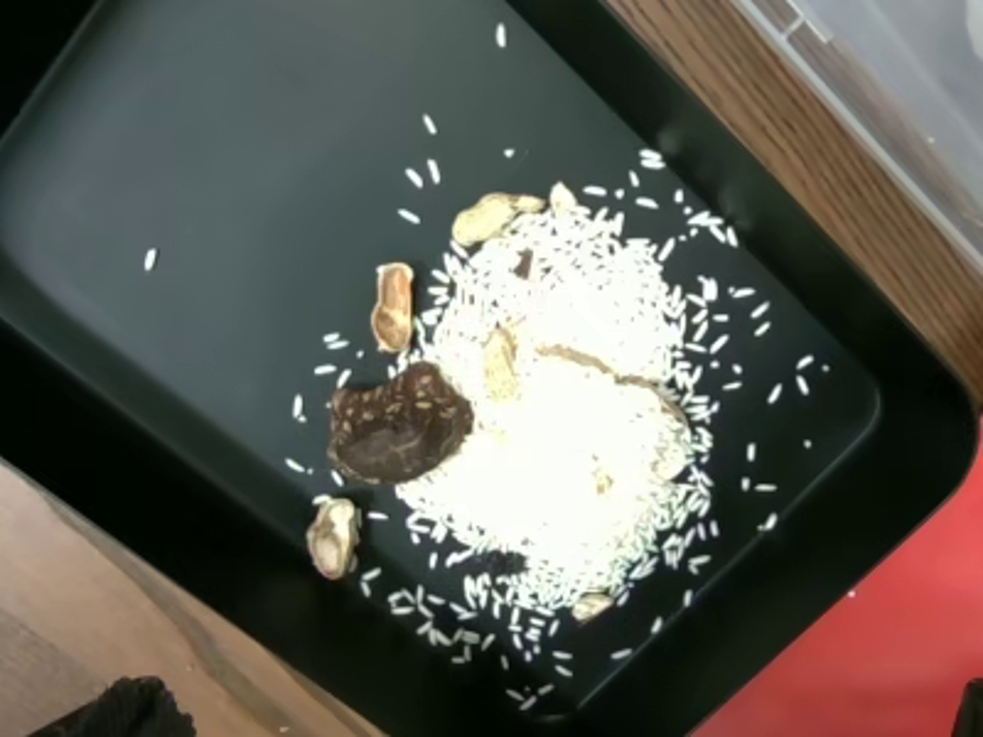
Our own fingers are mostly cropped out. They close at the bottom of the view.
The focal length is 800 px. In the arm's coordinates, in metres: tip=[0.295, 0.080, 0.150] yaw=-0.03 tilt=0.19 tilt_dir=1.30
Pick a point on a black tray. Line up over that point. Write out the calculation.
Black tray: at (74, 131)
Spot straight below the gripper: (544, 418)
Error right in the image ≈ -0.131 m
Error up in the image ≈ 0.080 m
Image right, in the arm's axes = (cos(yaw), sin(yaw)) = (cos(-0.03), sin(-0.03)) = (1.000, -0.030)
Image up, in the arm's axes = (-sin(yaw), cos(yaw)) = (0.030, 1.000)
Move = error right × image right + error up × image up = -0.131 × (1.000, -0.030) + 0.080 × (0.030, 1.000) = (-0.129, 0.084) m
New position = tip + move = (0.295, 0.080) + (-0.129, 0.084) = (0.166, 0.164) m
Distance to move = √((-0.129)² + 0.084²) = 0.154 m
Lined up before moving (within 0.02 m)? 0.154 ≥ 0.02, so no
